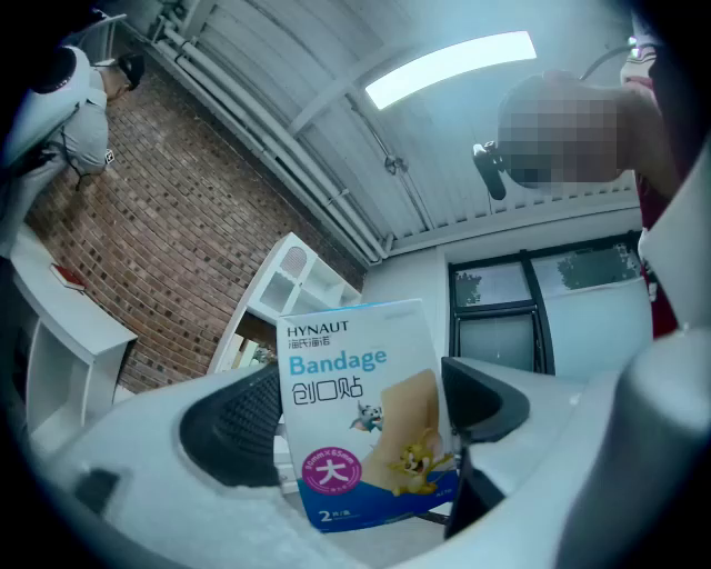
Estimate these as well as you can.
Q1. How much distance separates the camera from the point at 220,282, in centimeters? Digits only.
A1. 107.2

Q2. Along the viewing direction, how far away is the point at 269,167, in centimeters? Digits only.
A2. 143.7

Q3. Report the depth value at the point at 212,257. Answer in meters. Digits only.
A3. 1.036

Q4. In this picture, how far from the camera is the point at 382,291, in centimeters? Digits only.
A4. 218.0

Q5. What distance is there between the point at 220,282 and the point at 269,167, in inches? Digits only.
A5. 50.6

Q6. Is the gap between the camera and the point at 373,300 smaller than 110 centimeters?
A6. no

